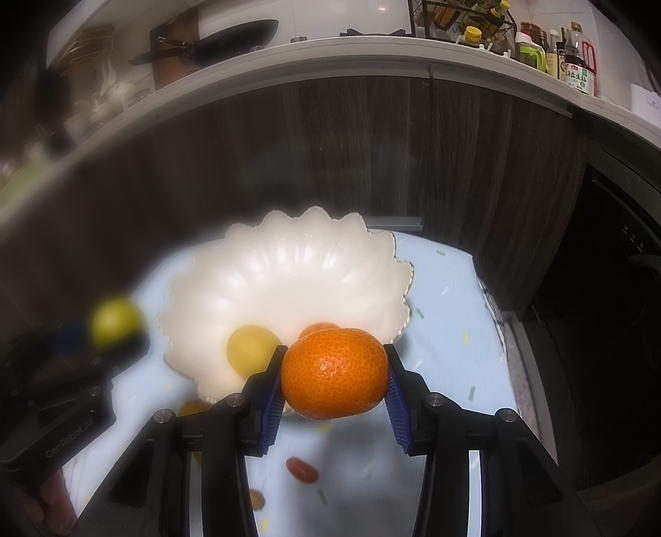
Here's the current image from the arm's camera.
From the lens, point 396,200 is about 50.6 cm away.
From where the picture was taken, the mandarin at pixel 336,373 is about 8.4 cm away.
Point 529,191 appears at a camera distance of 42.7 cm.
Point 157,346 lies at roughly 27.6 cm from the camera.
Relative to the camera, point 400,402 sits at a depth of 7.4 cm.
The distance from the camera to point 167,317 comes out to 23.8 cm.
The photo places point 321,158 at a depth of 45.6 cm.
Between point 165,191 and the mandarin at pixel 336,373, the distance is 66.2 cm.
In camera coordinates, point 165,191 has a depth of 51.2 cm.
